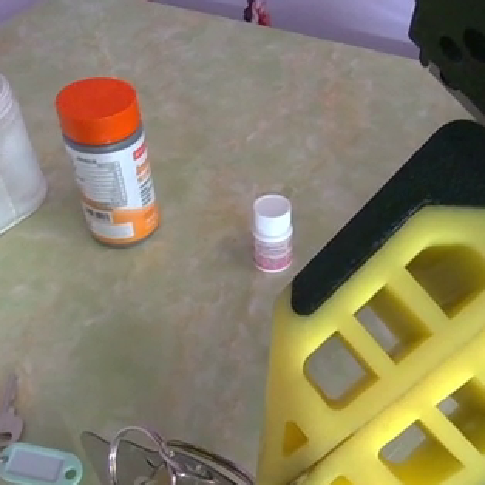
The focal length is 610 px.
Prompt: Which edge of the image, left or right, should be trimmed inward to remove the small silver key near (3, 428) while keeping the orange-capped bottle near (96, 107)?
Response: Left

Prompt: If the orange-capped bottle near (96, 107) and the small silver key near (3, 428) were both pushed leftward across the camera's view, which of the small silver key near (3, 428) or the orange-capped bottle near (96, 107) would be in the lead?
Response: The small silver key

